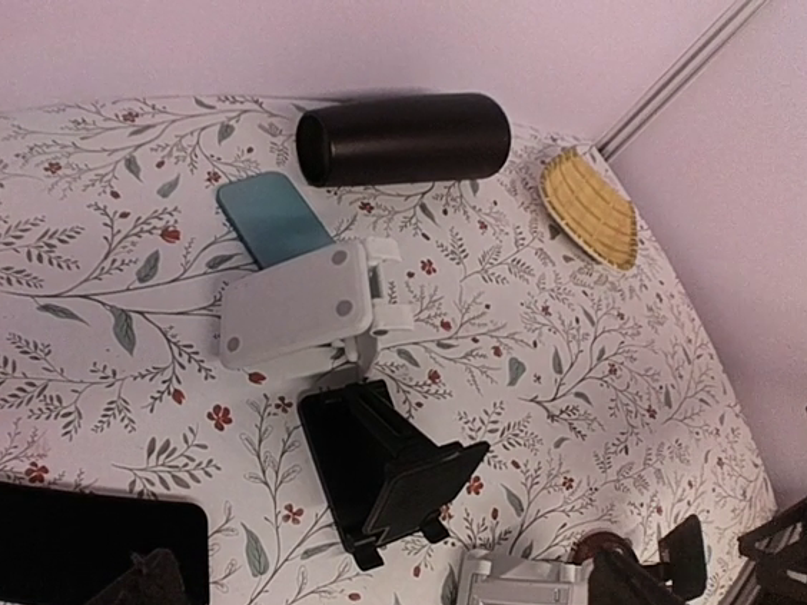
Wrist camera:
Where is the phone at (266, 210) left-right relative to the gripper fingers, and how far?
Close to 10.0 cm to the left.
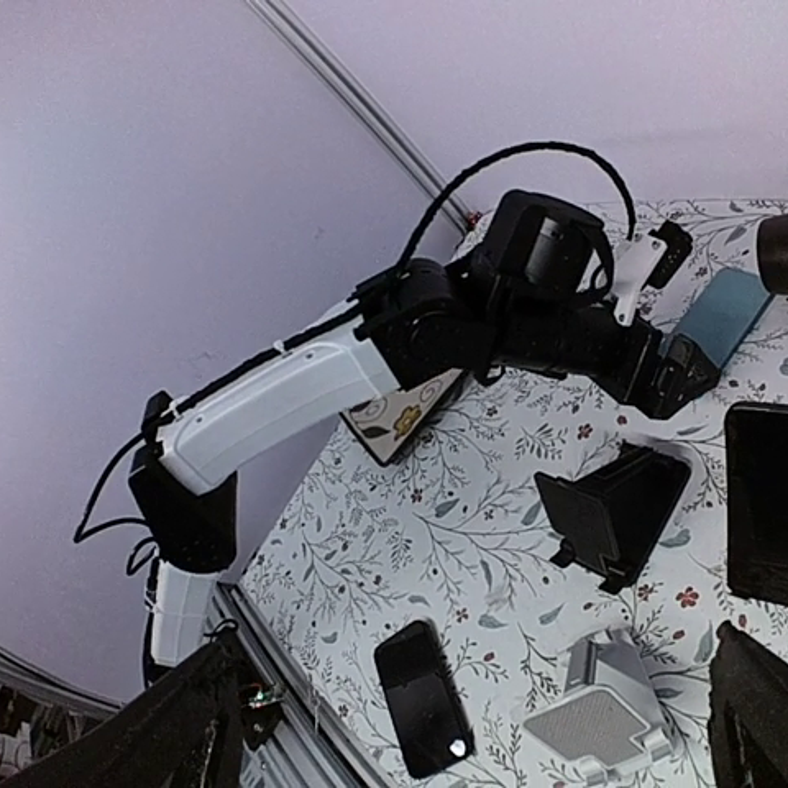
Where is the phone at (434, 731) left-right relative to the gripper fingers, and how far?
Close to 2.9 cm to the left.
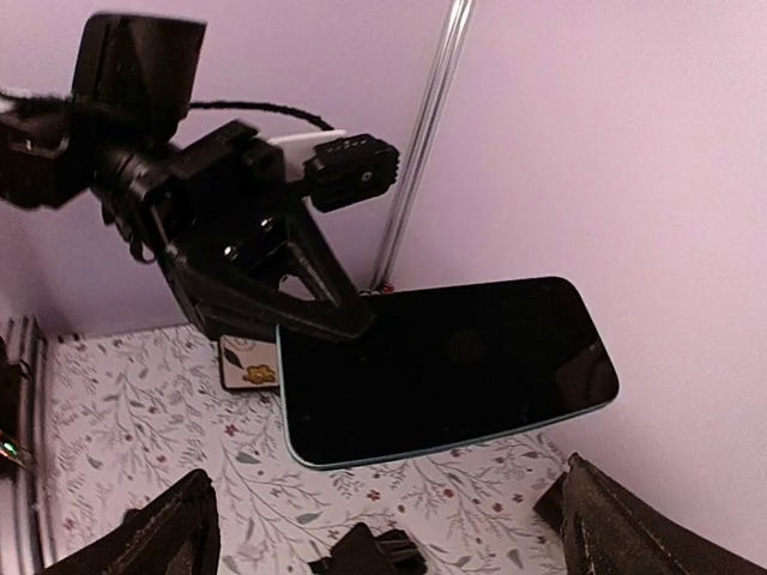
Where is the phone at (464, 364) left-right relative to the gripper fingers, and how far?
Close to 2.9 cm to the right.
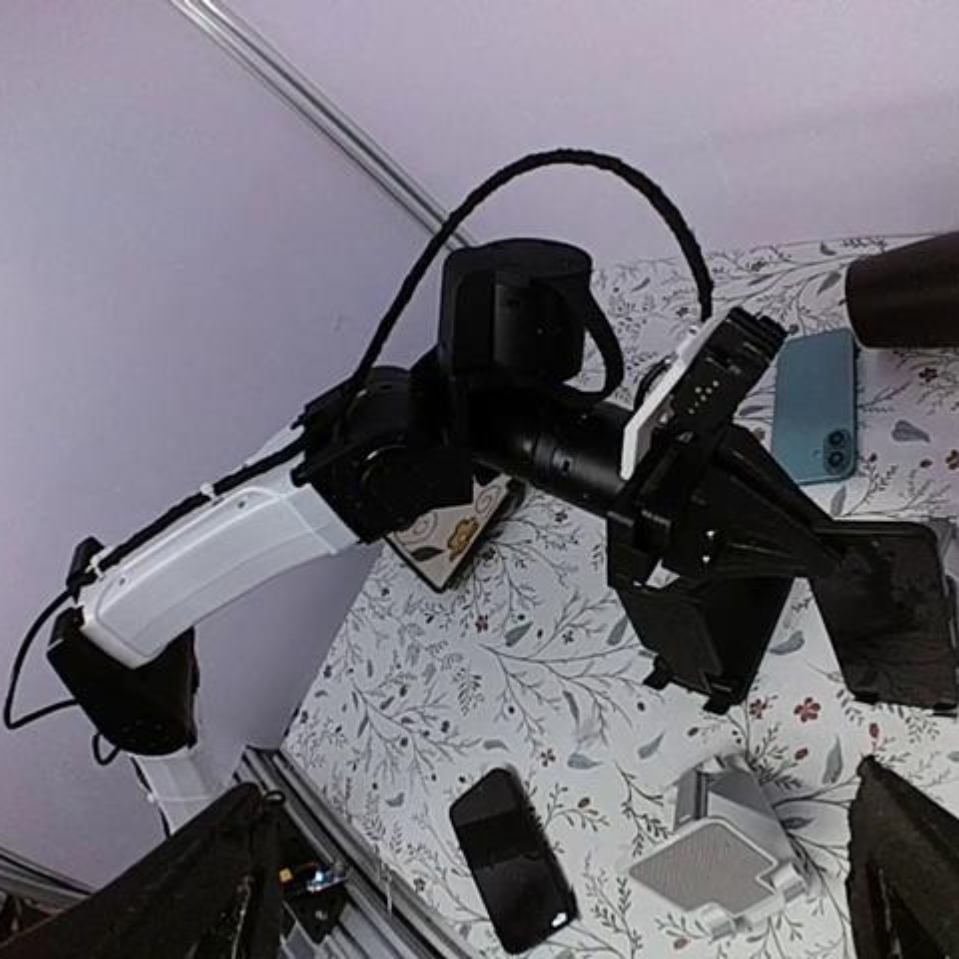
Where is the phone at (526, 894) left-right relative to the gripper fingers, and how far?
Close to 2.1 cm to the left.
